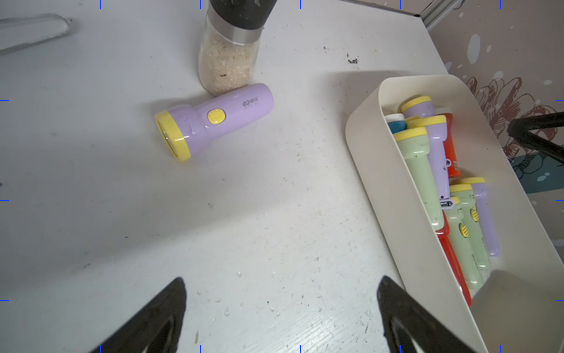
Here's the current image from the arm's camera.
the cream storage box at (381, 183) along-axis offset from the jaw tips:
15.8 centimetres
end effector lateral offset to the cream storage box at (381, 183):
12.9 centimetres to the right
